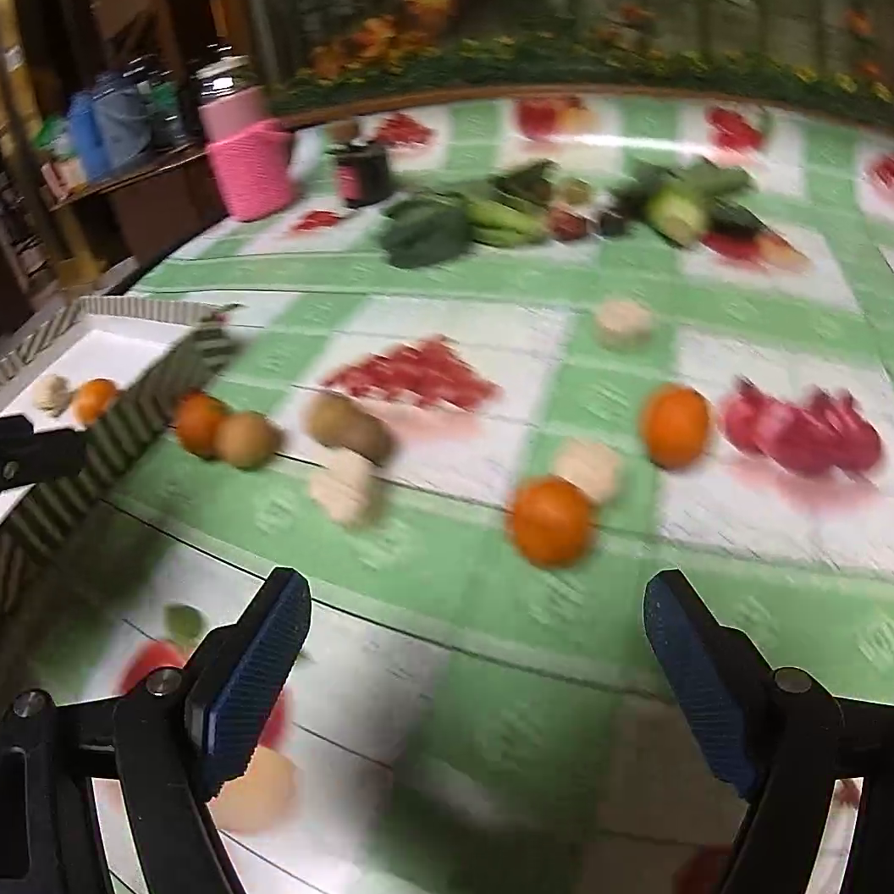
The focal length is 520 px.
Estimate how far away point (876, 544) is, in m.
0.162
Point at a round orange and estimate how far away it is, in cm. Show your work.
Pixel: (674, 421)
Endpoints: (675, 384), (675, 469)
Size in the image = 469 − 384 = 85 px
True size ≈ 3.3 cm
Depth = focal length × true size / size in the image = 520 × 3.3 / 85 = 20.2 cm
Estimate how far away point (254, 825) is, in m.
0.119
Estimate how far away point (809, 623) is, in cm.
14.7
